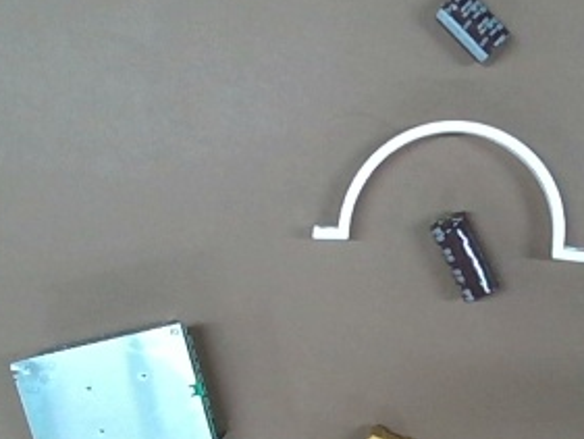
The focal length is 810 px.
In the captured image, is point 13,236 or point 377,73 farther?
point 13,236

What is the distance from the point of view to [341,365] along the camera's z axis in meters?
0.607

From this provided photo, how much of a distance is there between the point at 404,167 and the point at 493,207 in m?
0.072

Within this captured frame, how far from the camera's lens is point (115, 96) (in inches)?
24.22

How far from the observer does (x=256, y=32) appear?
60.0cm

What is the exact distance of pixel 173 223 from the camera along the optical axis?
0.616 m

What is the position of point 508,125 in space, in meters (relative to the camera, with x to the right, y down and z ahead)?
(0.158, -0.068, 0.581)

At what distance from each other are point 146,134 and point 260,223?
10.6 cm

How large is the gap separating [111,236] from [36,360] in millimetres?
105

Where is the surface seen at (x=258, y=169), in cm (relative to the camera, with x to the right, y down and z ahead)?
(-2.3, -3.6, 60.6)

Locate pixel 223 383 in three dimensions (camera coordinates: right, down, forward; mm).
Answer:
(-52, 126, 619)

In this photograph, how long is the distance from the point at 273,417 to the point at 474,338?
0.166 meters

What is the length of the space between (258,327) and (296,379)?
0.161 feet

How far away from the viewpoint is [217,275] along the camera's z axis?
2.015 ft

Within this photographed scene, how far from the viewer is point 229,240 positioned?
0.611m

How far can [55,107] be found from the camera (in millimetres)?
621

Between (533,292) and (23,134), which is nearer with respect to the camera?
(533,292)

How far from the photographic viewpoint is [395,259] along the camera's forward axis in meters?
0.597

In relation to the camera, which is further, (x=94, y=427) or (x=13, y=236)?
(x=13, y=236)

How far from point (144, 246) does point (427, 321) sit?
22.0 cm

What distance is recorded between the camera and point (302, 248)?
1.986 feet
